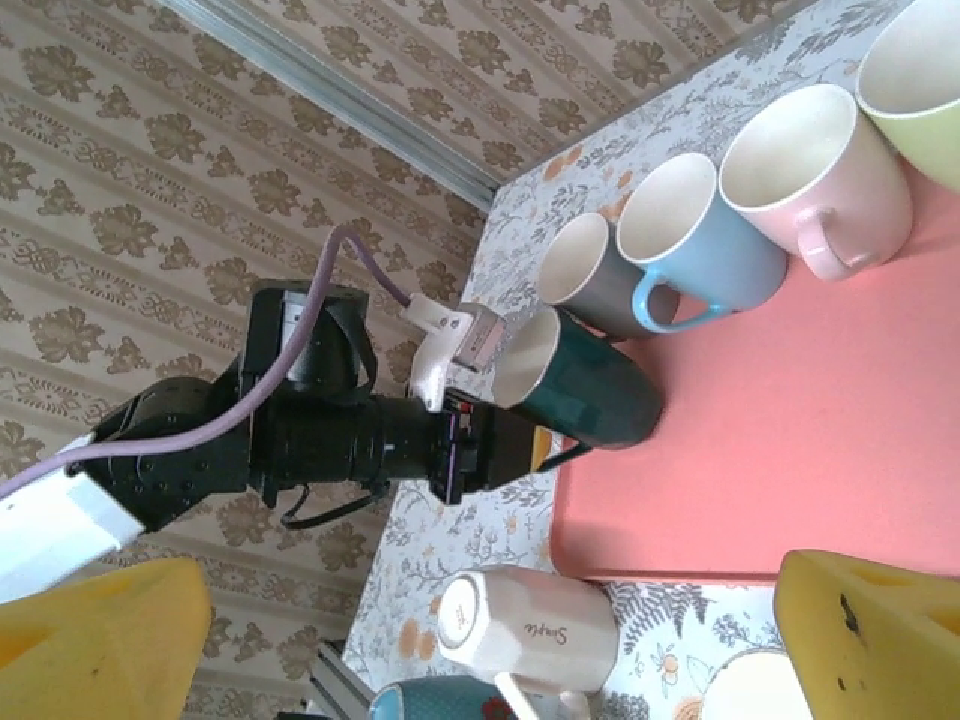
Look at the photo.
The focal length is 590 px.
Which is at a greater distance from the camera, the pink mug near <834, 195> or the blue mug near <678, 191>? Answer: The blue mug.
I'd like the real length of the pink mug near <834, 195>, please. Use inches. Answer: Approx. 4.4 in.
